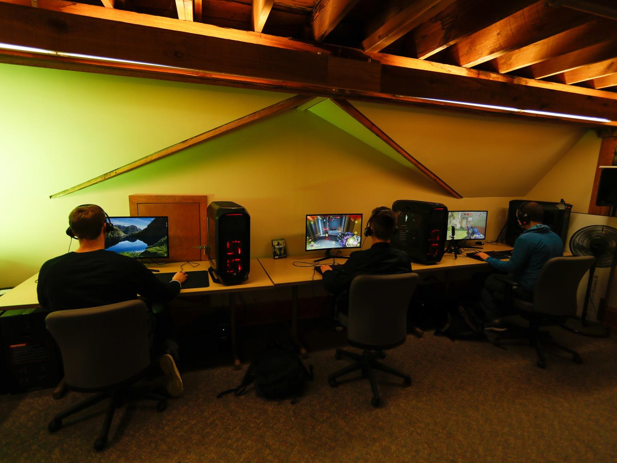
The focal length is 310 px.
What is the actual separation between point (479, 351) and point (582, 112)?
7.48 ft

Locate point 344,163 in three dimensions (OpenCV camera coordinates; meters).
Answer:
(0.37, -0.71, 3.21)

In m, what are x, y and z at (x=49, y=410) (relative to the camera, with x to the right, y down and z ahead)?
(-1.68, 1.15, 1.96)

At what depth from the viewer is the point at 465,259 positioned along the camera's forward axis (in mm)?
3153

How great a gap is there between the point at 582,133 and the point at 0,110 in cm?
551

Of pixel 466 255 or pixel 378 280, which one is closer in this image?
pixel 378 280

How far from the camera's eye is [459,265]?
2916 mm

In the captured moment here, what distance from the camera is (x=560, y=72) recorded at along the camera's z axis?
2361 mm

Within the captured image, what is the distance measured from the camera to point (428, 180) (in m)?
3.62

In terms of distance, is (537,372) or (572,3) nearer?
(572,3)

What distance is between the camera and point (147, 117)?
7.75 feet

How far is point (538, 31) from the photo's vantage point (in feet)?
5.76

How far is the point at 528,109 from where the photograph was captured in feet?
8.37

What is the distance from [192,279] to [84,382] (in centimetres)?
89

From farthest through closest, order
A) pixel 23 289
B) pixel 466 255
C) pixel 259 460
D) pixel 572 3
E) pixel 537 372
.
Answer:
pixel 466 255
pixel 537 372
pixel 23 289
pixel 259 460
pixel 572 3

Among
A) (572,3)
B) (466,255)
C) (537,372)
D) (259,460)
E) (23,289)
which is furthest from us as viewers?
(466,255)

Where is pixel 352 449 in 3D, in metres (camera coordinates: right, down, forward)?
(0.25, 1.24, 1.79)

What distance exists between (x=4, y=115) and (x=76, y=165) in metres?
0.53

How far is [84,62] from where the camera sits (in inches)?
73.7

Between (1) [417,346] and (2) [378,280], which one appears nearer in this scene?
(2) [378,280]

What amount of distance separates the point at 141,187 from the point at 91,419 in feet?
5.60

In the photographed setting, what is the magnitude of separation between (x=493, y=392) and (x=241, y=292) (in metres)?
2.12

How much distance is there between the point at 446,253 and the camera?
3.40 meters
